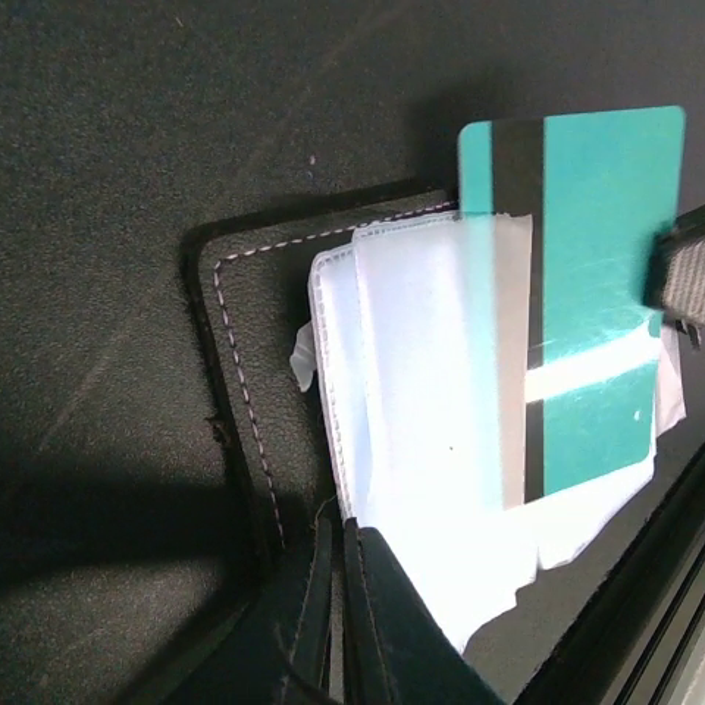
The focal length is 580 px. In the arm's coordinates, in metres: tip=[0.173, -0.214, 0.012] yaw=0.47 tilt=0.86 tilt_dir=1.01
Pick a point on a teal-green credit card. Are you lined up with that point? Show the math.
Teal-green credit card: pixel (594, 176)
Going straight down, the gripper lands at: (306, 542)
Error right in the picture: about 0.058 m
Error up in the picture: about 0.069 m
Picture right, in the arm's axes = (cos(yaw), sin(yaw)) = (cos(0.47), sin(0.47)) = (0.892, 0.453)
Picture up, in the arm's axes = (-sin(yaw), cos(yaw)) = (-0.453, 0.892)
Move = error right * picture right + error up * picture up = 0.058 * (0.892, 0.453) + 0.069 * (-0.453, 0.892) = (0.020, 0.088) m
New position = tip + move = (0.173, -0.214) + (0.020, 0.088) = (0.193, -0.126) m
Length of the move = sqrt(0.020^2 + 0.088^2) = 0.090 m
Lined up (within 0.02 m)? 0.090 >= 0.02, so no
